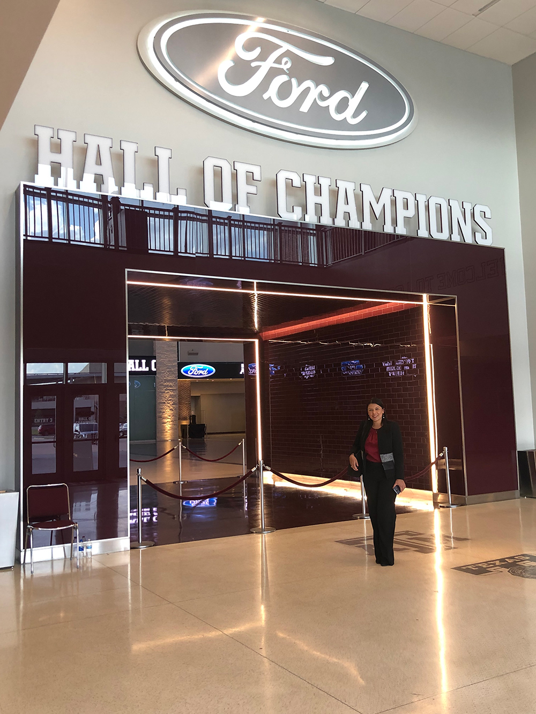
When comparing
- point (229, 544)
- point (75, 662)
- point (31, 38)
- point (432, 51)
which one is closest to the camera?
point (31, 38)

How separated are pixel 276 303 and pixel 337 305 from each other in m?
1.11

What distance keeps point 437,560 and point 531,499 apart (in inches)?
181

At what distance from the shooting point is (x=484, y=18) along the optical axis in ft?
34.4

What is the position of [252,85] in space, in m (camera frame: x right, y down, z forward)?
(-0.23, -4.02, 9.12)

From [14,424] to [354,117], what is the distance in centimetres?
700

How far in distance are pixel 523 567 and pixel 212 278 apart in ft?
15.3

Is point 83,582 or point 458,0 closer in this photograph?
point 83,582

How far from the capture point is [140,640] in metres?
4.01

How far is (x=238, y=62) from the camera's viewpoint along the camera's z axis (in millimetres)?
9062

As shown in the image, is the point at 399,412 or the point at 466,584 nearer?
the point at 466,584

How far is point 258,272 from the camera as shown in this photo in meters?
8.03

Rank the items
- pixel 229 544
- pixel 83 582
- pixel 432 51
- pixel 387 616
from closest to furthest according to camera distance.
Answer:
pixel 387 616 → pixel 83 582 → pixel 229 544 → pixel 432 51

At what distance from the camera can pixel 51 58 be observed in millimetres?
7551

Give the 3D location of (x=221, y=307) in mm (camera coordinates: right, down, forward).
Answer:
(-722, -768, 9609)

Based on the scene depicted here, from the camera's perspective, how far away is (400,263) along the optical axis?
9.18m

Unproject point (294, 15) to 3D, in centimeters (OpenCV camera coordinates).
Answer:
(42, -537, 969)

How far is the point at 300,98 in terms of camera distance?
9.55 m

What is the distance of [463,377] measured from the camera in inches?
377

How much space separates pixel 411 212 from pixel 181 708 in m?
8.39

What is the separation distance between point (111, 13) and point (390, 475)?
6866 mm

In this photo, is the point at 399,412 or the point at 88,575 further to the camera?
the point at 399,412

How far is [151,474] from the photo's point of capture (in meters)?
13.4
